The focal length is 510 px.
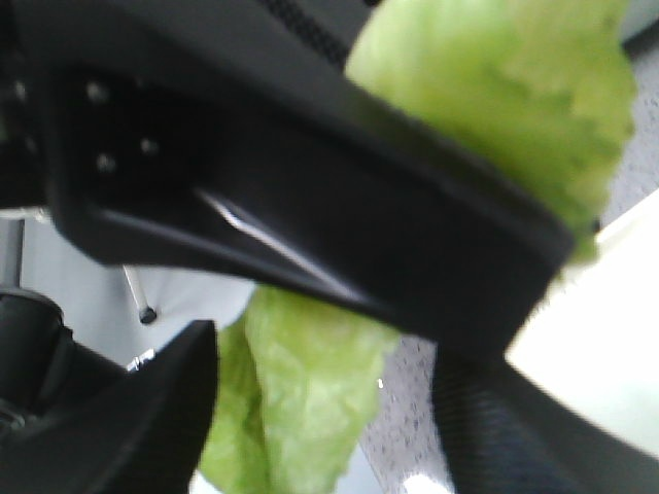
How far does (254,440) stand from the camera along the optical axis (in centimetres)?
11.9

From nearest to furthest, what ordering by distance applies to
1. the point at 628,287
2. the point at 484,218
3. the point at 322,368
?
the point at 484,218, the point at 322,368, the point at 628,287

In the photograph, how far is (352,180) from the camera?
6.4 cm

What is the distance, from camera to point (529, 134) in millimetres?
76

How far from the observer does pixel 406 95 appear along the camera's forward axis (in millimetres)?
75

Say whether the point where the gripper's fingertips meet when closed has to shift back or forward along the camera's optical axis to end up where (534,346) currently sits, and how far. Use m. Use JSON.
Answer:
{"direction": "forward", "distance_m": 0.138}

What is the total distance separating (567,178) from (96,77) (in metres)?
0.07

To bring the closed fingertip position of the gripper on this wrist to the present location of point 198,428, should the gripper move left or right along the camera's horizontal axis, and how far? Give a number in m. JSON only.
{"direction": "left", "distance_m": 0.026}

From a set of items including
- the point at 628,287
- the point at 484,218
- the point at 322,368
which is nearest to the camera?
the point at 484,218

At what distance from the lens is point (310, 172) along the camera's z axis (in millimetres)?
66

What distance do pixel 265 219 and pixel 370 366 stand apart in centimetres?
3.7

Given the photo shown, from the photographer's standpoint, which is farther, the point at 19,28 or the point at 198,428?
the point at 198,428

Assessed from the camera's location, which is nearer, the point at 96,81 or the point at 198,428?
the point at 96,81

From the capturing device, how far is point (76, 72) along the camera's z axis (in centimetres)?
6.3

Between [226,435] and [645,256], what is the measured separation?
238 mm

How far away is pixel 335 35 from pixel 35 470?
72 mm

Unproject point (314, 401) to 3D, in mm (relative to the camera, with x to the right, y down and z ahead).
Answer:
(-2, 33, 99)

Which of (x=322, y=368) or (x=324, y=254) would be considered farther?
(x=322, y=368)

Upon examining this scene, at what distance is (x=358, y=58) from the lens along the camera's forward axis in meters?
0.08

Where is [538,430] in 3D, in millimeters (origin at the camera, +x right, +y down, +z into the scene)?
(31, 29, 75)

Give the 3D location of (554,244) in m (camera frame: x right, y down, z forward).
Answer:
(0.028, 0.002, 0.063)

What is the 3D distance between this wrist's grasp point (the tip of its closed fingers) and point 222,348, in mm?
25

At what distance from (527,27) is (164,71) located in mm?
48

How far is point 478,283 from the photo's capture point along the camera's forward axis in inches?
2.57

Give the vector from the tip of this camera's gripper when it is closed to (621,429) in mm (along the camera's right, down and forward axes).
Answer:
(127, 56, 101)

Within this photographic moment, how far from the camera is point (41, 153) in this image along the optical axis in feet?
0.26

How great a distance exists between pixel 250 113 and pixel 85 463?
0.05 meters
